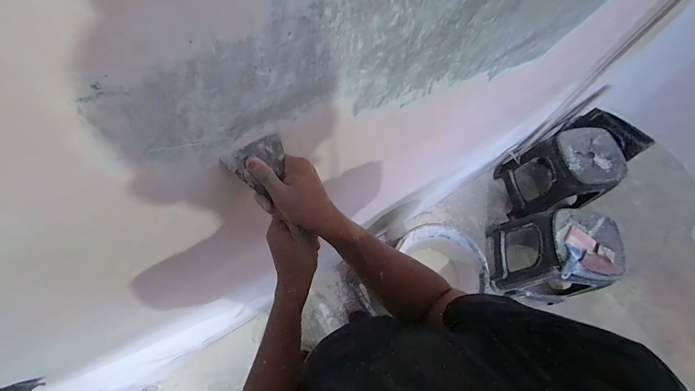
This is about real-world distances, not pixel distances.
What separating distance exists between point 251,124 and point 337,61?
0.11 metres

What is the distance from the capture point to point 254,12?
0.23 meters

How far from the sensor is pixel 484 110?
4.781ft

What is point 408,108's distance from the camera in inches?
59.94

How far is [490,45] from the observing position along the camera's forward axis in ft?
1.59

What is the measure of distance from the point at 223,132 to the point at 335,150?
20.4 centimetres

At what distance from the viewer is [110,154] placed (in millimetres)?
266

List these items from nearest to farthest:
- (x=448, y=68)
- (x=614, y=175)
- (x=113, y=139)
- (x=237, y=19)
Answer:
1. (x=237, y=19)
2. (x=113, y=139)
3. (x=448, y=68)
4. (x=614, y=175)

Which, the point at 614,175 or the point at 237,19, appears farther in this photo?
the point at 614,175

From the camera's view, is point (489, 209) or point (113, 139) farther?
point (489, 209)

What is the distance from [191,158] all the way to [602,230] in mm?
1522

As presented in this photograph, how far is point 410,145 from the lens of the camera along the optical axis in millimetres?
1598

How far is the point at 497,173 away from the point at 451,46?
149.6 cm

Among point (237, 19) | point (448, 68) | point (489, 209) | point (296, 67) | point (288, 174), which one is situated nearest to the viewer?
point (237, 19)

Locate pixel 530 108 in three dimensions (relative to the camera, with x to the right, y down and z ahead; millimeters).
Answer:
(833, -396, 1389)

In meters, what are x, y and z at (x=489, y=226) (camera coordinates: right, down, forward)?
(0.805, 0.176, 1.729)

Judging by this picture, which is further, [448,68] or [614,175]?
[614,175]

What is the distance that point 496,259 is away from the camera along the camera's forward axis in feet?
5.20

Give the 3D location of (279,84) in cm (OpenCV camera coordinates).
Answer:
(-6.8, -10.9, 30.2)

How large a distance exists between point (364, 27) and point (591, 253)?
4.508 feet

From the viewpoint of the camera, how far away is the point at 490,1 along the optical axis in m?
0.38

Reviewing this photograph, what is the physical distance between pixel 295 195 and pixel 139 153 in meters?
0.17

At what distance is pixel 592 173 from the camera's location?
1382 millimetres
